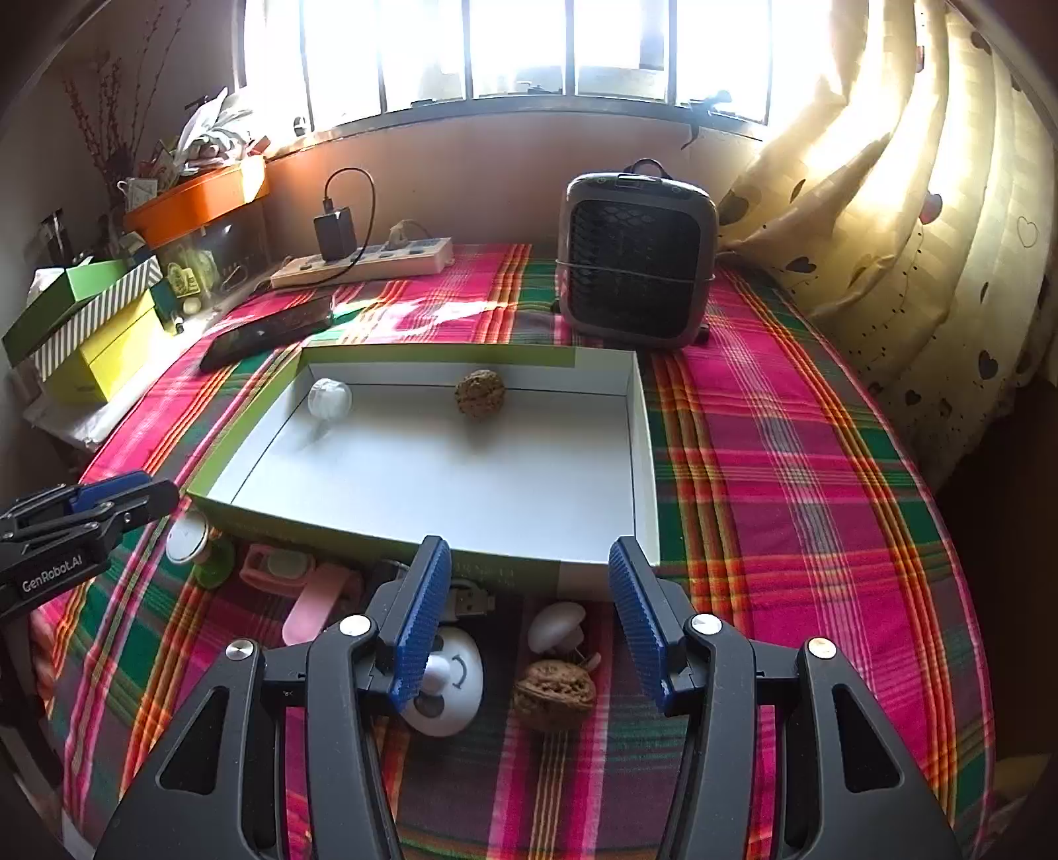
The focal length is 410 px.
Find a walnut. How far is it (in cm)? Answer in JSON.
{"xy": [480, 393], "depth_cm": 23.5}
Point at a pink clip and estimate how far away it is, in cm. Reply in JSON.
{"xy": [311, 589], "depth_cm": 14.9}
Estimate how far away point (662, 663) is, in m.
0.07
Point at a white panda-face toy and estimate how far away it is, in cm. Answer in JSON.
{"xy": [447, 682], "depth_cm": 12.4}
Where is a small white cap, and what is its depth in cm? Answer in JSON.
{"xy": [329, 397], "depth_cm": 24.1}
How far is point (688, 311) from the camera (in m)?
0.27
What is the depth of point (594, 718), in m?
0.13
